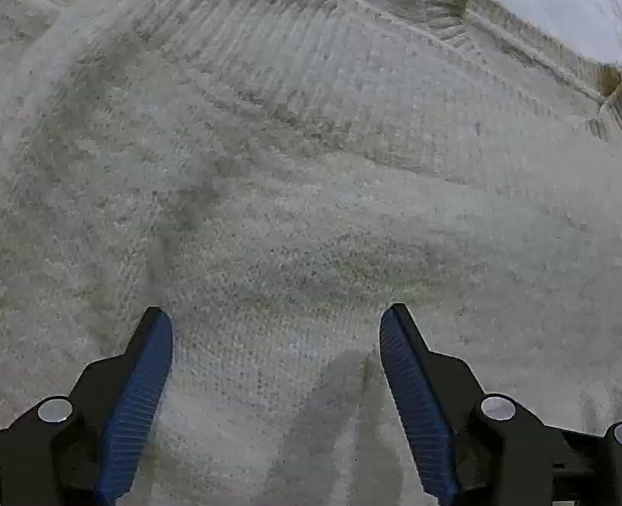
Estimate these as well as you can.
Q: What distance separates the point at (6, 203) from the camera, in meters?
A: 0.096
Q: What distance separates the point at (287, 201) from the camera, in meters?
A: 0.132
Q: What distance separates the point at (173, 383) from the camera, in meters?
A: 0.113
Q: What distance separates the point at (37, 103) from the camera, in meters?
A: 0.100
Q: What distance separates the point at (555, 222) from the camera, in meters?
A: 0.174
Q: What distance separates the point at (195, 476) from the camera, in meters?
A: 0.107
